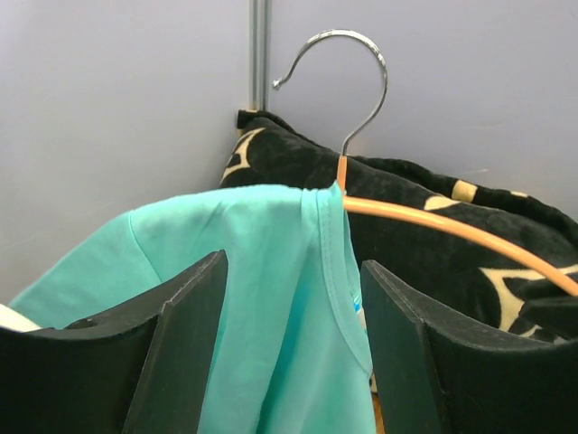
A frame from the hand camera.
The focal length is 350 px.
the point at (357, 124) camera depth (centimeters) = 67.5
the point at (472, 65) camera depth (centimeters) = 52.8
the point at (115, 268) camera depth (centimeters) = 21.3
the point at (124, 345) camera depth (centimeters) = 6.0
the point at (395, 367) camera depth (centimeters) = 9.4
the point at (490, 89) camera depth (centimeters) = 52.7
